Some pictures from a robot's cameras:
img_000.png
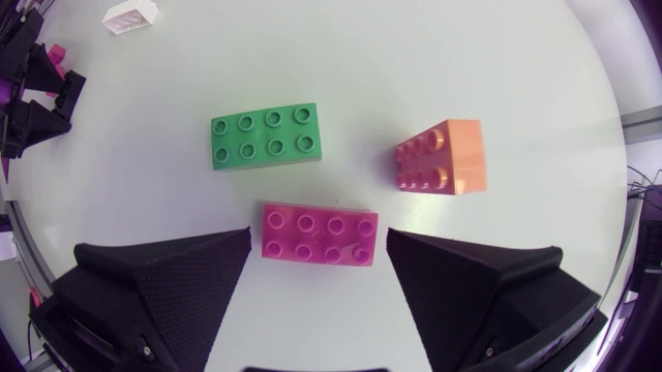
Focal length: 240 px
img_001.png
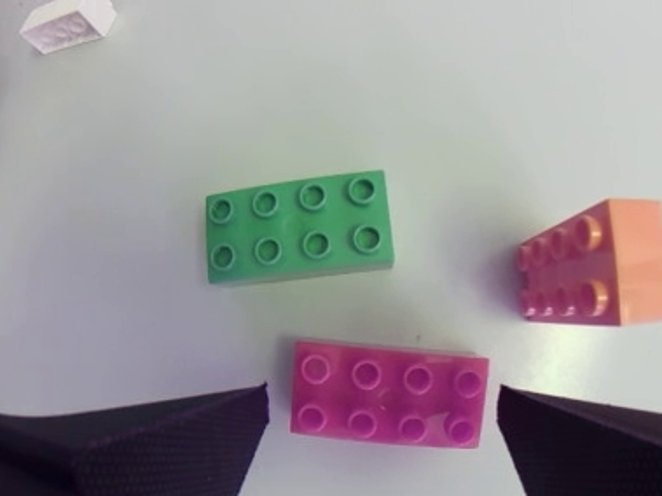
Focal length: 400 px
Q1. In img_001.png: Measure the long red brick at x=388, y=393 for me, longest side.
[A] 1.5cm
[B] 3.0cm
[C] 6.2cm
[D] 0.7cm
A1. [C]

